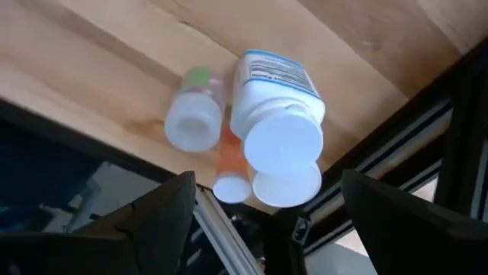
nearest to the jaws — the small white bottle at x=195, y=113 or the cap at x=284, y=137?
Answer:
the cap
